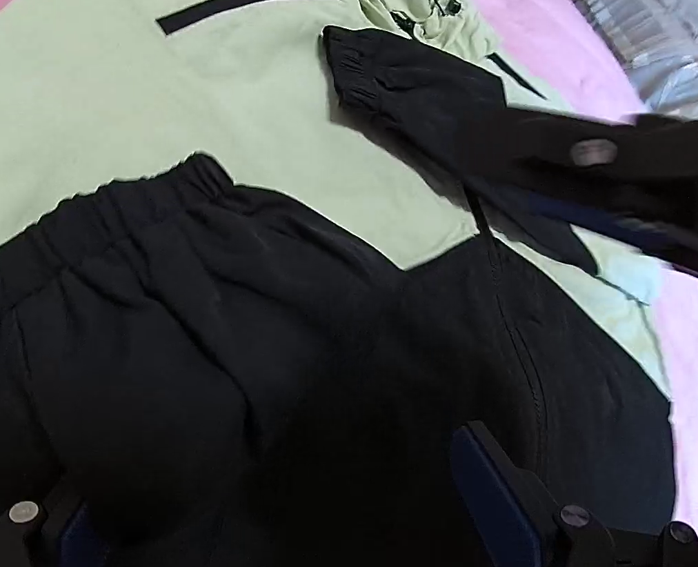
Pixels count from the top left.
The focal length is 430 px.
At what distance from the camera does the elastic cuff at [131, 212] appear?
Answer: 0.133 metres
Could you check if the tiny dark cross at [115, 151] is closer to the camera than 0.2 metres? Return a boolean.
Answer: I don't see a tiny dark cross.
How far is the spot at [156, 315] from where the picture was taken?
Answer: 0.120 metres
